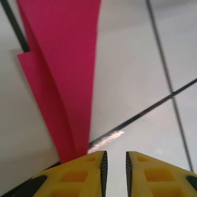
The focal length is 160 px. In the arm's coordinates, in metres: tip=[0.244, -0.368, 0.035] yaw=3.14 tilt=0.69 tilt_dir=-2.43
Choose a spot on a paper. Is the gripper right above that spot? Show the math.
Paper: at (66, 61)
Spot straight below the gripper: (98, 146)
Offset right in the image ≈ -0.022 m
Offset up in the image ≈ 0.057 m
Image right, in the arm's axes = (cos(yaw), sin(yaw)) = (cos(3.14), sin(3.14)) = (-1.000, 0.002)
Image up, in the arm's axes = (-sin(yaw), cos(yaw)) = (-0.002, -1.000)
Move = offset right · image right + offset up · image up = -0.022 · (-1.000, 0.002) + 0.057 · (-0.002, -1.000) = (0.022, -0.057) m
New position = tip + move = (0.244, -0.368) + (0.022, -0.057) = (0.266, -0.425) m
Distance to move = √(0.022² + (-0.057)²) = 0.061 m
Lined up (within 0.02 m)? 0.061 ≥ 0.02, so no
